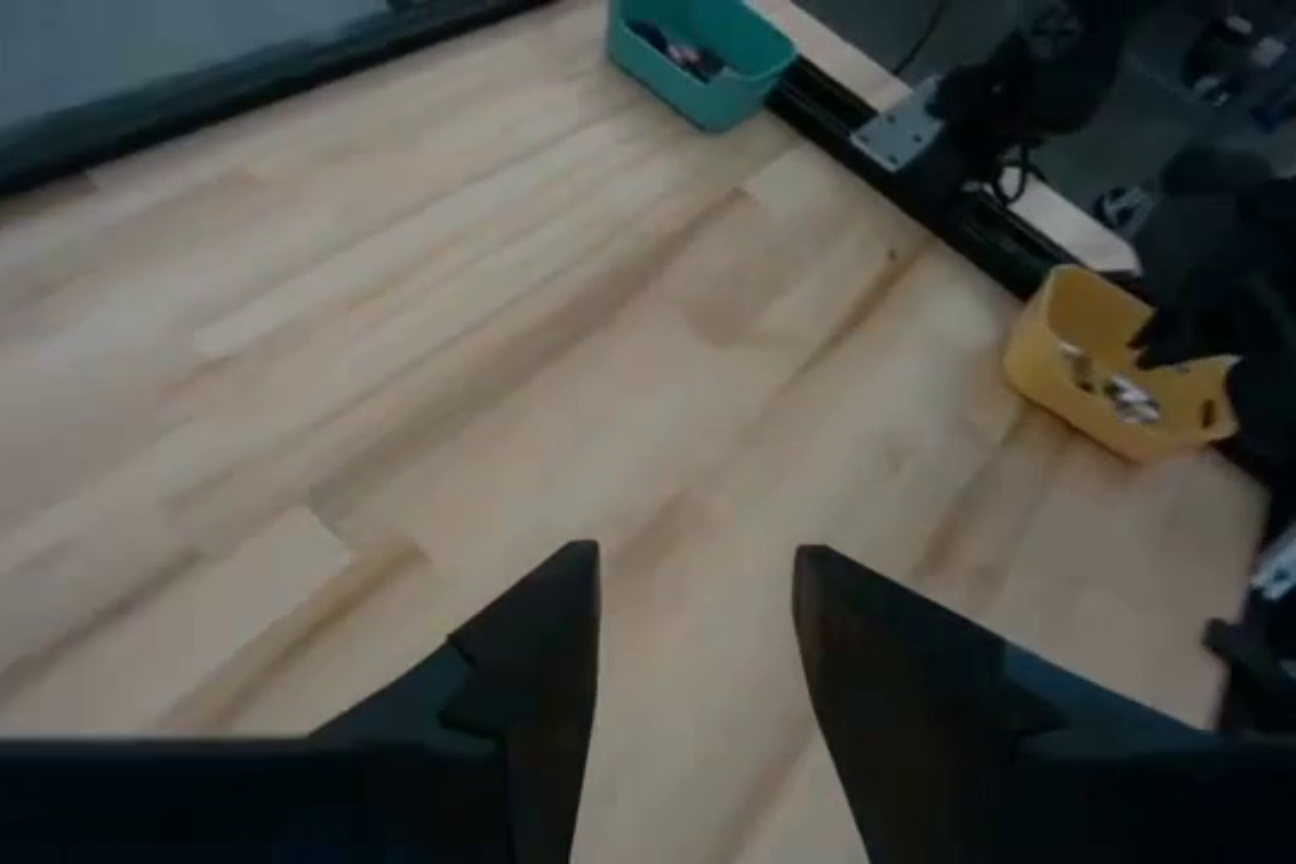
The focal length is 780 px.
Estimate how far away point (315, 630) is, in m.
0.363
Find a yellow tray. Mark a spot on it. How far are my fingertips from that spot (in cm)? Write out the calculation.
Where the fingertips would meet: at (694, 576), depth ≈ 11.0 cm
Yellow tray: at (1083, 320), depth ≈ 61.6 cm
Ahead = object depth − fingertip depth = 61.6 − 11.0 = 50.6 cm
Right of the fingertips ≈ 35.8 cm
Down from the fingertips ≈ -11.5 cm
Distance = √(ahead² + right² + down²) = √(50.6² + 35.8² + (-11.5)²) = 63.0 cm
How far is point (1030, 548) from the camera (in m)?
0.514
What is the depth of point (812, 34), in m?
0.786
